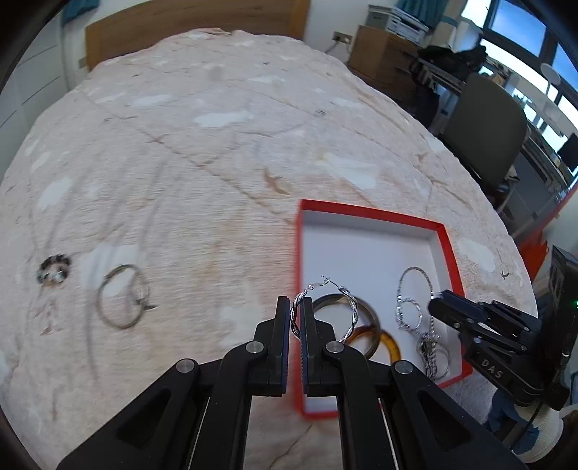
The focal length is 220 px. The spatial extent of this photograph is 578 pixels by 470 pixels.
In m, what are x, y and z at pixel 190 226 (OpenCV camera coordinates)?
(-0.115, -0.022, 0.228)

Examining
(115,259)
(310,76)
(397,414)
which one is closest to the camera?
(397,414)

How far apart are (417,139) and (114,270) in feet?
2.098

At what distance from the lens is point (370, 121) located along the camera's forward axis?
0.464 m

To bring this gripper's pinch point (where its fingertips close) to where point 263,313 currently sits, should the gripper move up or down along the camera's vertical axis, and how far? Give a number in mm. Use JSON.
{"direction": "down", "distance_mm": 26}

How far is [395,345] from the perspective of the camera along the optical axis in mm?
198

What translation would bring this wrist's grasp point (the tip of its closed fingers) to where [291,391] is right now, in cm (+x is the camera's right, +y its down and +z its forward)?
(-0.2, 8.9, 3.2)

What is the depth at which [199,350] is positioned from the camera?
6.62 inches

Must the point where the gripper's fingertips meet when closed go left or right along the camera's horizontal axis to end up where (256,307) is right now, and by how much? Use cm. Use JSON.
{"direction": "left", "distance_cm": 3.4}

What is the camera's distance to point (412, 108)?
4.062ft

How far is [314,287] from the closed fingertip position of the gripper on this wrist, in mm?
92

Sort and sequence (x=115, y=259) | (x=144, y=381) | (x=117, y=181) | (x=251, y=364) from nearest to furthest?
1. (x=251, y=364)
2. (x=144, y=381)
3. (x=115, y=259)
4. (x=117, y=181)

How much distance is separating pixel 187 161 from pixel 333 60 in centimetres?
100.2

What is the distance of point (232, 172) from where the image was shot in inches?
11.14

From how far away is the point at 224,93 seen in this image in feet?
1.462

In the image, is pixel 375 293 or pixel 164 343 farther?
pixel 375 293

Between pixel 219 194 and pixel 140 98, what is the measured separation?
50.7 cm

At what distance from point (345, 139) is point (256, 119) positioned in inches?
7.06

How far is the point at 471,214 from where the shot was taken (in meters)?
0.344

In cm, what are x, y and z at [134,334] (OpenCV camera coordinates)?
(-15.2, 8.3, 16.0)

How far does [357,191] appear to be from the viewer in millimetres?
300

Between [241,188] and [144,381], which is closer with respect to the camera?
[144,381]

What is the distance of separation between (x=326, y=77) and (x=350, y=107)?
278mm

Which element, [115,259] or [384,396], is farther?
[115,259]

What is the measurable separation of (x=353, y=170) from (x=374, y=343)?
252 millimetres

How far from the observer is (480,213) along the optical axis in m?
0.354

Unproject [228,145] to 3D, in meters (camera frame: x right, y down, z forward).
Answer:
(-0.105, -0.160, 0.318)
